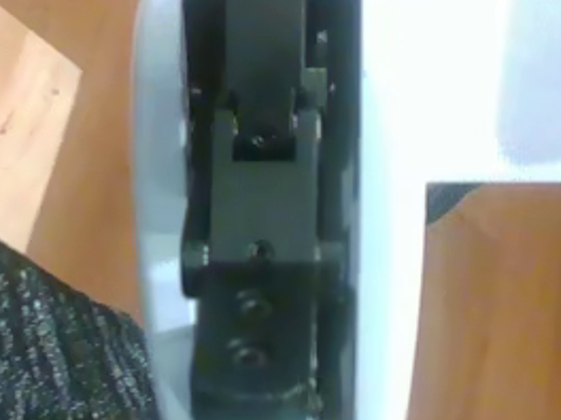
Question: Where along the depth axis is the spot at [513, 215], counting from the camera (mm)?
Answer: 2988 mm

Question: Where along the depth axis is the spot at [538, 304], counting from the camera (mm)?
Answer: 2997 mm

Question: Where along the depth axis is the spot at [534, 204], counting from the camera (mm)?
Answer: 3073 mm

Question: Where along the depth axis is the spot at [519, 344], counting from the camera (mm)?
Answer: 2896 mm

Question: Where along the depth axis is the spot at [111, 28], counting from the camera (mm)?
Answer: 2084 mm

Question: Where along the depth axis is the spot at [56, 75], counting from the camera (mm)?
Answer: 795 mm

